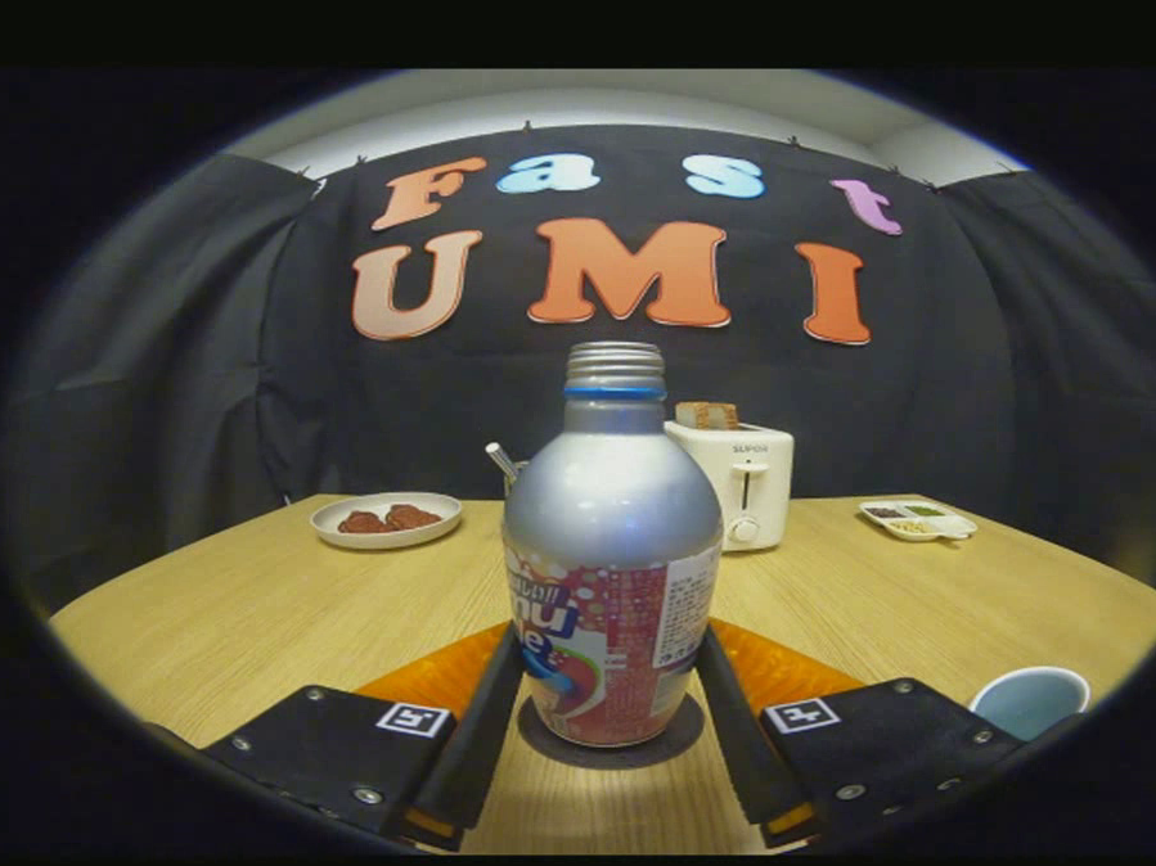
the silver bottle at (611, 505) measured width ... 5.9 cm
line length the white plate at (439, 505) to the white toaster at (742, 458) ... 40.8 cm
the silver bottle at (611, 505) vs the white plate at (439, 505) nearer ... the silver bottle
